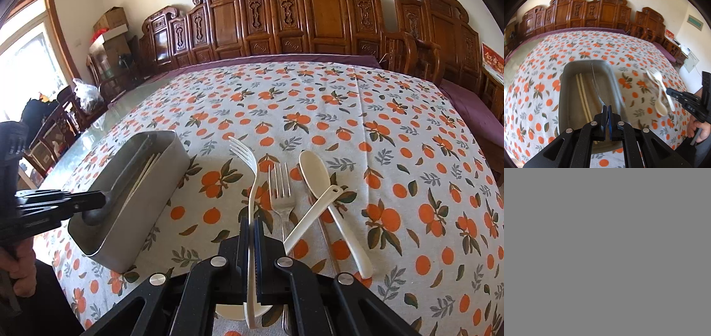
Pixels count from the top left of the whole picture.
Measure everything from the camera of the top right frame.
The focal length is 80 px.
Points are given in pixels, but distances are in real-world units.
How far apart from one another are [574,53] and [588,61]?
15.2 cm

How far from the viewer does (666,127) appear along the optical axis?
183mm

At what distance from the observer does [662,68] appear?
374 millimetres

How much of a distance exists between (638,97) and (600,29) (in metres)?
1.065

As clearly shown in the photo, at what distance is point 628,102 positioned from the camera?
0.698 feet

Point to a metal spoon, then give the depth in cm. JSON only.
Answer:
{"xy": [595, 84], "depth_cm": 22.4}

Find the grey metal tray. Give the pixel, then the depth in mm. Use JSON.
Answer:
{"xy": [563, 90], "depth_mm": 154}

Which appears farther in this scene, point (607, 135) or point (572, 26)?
point (572, 26)

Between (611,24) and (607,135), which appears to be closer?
(607,135)

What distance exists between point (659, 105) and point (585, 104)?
0.733ft

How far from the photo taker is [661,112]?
0.617 feet

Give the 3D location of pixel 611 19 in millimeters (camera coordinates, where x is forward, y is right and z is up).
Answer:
(868, 54, 1032)

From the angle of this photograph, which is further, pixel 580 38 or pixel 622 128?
pixel 580 38

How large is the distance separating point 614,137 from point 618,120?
26 millimetres

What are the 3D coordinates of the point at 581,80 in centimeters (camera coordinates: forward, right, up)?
(22.0, -7.3, 2.1)

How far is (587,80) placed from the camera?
0.227 meters

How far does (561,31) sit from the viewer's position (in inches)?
29.73

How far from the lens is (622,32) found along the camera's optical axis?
937 mm

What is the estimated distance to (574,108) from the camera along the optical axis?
0.177 metres
